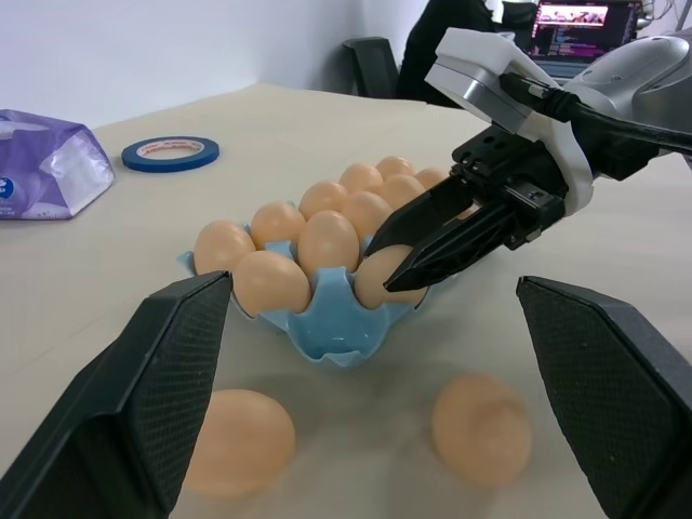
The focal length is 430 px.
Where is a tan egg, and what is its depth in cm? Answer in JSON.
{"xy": [481, 426], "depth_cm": 16.2}
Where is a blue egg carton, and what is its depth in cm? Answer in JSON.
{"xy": [337, 332], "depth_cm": 22.4}
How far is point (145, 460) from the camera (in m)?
0.06
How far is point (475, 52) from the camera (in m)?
0.17
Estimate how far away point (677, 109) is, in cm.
20.1
